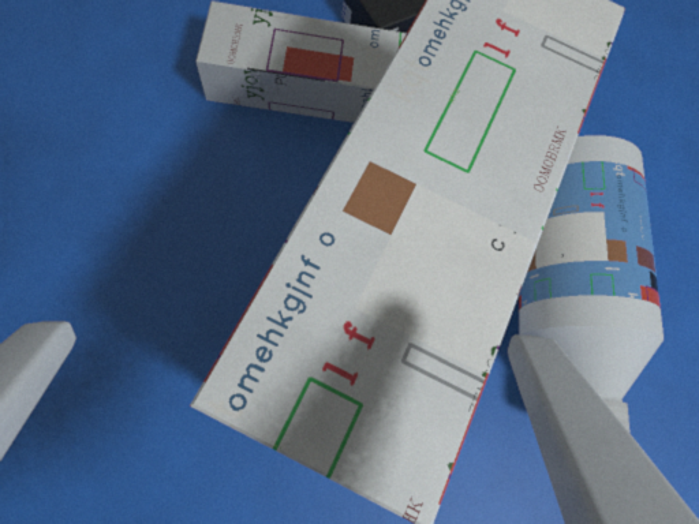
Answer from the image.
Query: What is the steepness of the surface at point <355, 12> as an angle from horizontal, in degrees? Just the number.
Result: 90
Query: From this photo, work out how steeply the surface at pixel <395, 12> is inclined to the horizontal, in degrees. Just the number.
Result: 1
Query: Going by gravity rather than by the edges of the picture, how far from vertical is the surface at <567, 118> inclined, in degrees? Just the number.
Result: 90
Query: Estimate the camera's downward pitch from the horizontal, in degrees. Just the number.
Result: 71
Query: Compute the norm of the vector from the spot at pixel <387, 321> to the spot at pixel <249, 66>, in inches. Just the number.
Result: 8
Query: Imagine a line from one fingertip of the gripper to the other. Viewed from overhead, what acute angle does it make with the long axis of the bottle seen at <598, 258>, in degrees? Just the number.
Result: 86
